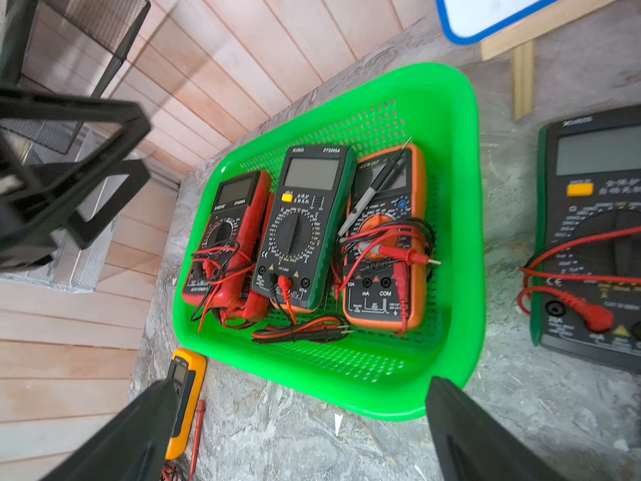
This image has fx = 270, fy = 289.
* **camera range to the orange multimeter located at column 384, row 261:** 25.3 cm
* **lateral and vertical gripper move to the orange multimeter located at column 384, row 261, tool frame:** right 7.3 cm, down 4.1 cm
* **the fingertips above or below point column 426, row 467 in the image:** above
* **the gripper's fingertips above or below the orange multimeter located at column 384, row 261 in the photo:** below
